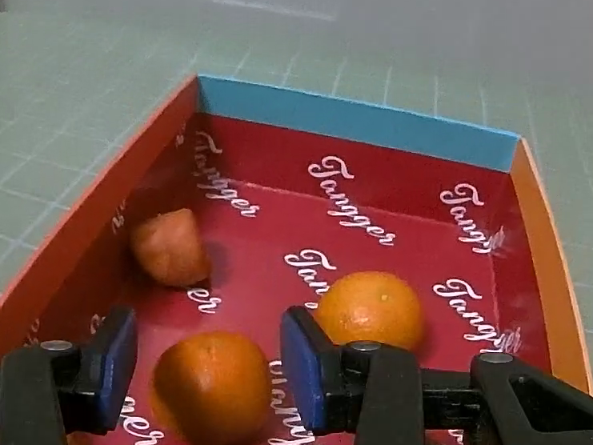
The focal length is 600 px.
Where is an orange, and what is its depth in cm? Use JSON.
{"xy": [212, 388], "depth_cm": 16.4}
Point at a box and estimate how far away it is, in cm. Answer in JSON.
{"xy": [544, 232], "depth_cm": 19.9}
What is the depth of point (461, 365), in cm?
20.7
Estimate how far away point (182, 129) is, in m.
0.27
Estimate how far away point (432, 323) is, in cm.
22.6
